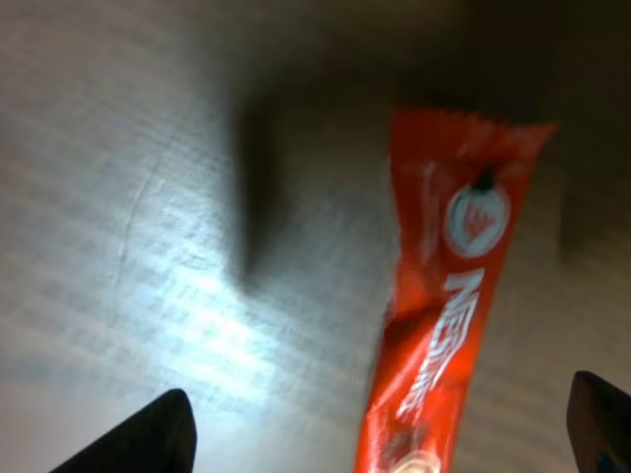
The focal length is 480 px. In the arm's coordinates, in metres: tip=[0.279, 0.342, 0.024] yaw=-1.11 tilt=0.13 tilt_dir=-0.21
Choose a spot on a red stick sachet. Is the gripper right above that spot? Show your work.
Red stick sachet: at (440, 311)
Spot straight below the gripper: (360, 341)
Gap right in the picture ≈ 0.018 m
Gap up in the picture ≈ 0.016 m
Picture right, in the arm's axes = (cos(yaw), sin(yaw)) = (cos(-1.11), sin(-1.11)) = (0.445, -0.896)
Picture up, in the arm's axes = (-sin(yaw), cos(yaw)) = (0.896, 0.445)
Move = gap right * picture right + gap up * picture up = 0.018 * (0.445, -0.896) + 0.016 * (0.896, 0.445) = (0.022, -0.009) m
Goal = tip + move = (0.279, 0.342) + (0.022, -0.009) = (0.301, 0.333) m
Length of the move = sqrt(0.022^2 + (-0.009)^2) = 0.024 m
Lined up (within 0.02 m)? 0.024 >= 0.02, so no
